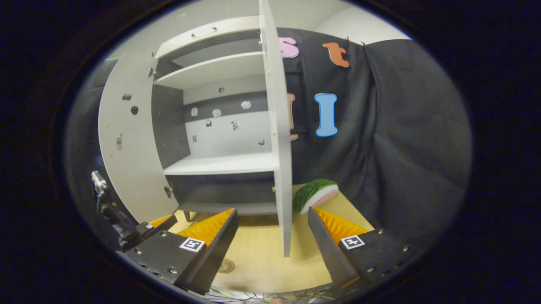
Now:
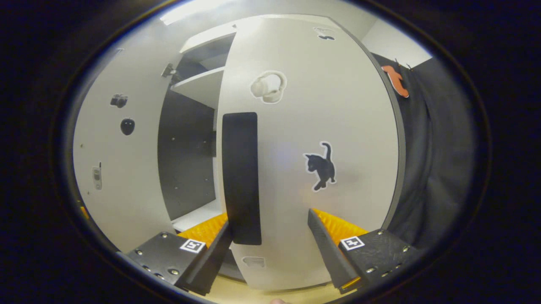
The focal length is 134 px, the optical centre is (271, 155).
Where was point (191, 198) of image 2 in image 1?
[174, 152]
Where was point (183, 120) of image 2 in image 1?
[164, 102]
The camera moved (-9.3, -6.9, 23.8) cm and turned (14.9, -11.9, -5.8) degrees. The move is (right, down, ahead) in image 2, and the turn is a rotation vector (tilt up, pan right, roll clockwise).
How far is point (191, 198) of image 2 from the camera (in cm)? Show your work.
Match in image 1: (174, 152)
Lens distortion: too large to triangulate
Depth by eye ≈ 35.1 cm
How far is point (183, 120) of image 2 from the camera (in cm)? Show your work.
Match in image 1: (164, 102)
Lens distortion: too large to triangulate
Depth by eye ≈ 33.6 cm
